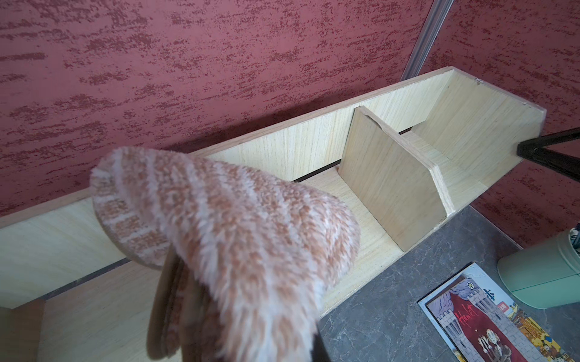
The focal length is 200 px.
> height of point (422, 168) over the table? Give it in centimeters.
It's 36.2 cm up.
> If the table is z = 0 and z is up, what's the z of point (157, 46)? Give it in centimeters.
Its height is 39.9 cm.
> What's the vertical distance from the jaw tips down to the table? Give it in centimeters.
The drop is 38.8 cm.
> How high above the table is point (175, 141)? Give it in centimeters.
It's 23.6 cm up.
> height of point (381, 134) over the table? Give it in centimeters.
It's 36.4 cm up.
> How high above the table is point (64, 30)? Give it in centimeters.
Its height is 42.9 cm.
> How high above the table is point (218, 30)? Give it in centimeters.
Its height is 40.7 cm.
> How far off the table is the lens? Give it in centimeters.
It's 49.2 cm up.
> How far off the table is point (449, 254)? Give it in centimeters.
It's 0.0 cm up.
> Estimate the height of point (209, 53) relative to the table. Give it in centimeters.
It's 37.9 cm up.
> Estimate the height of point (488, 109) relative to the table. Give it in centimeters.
Its height is 34.8 cm.
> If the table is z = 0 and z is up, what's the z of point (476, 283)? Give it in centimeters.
Its height is 0.0 cm.
